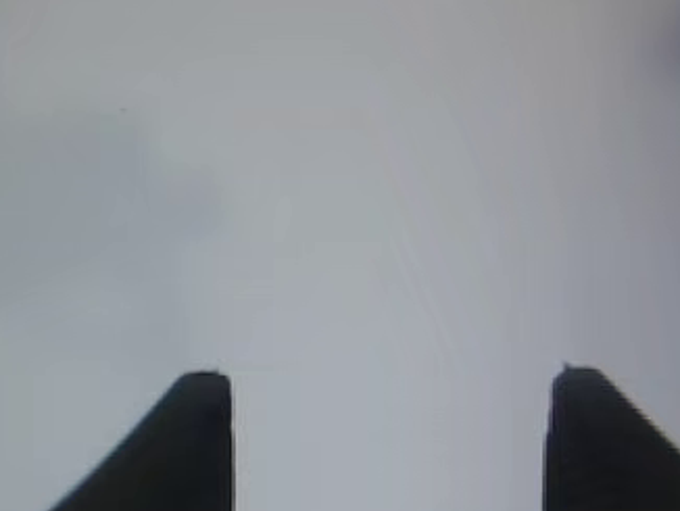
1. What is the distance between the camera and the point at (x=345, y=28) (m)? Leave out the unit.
0.384
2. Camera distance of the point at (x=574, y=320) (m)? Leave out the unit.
0.360
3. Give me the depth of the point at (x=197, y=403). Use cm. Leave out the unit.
10.9
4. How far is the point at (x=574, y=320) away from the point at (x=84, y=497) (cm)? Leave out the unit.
28.7
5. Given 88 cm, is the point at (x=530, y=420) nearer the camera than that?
Yes
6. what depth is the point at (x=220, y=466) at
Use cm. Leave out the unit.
11.1
